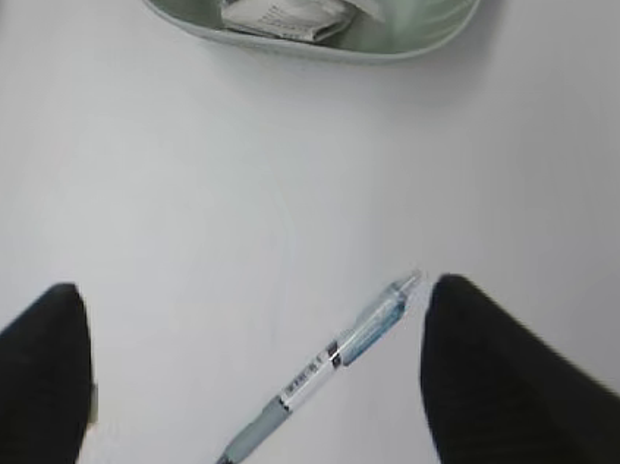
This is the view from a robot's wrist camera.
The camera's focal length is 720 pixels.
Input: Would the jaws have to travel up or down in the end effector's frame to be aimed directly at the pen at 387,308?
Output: down
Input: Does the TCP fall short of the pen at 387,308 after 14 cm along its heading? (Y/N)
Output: Y
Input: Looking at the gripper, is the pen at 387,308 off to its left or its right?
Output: right
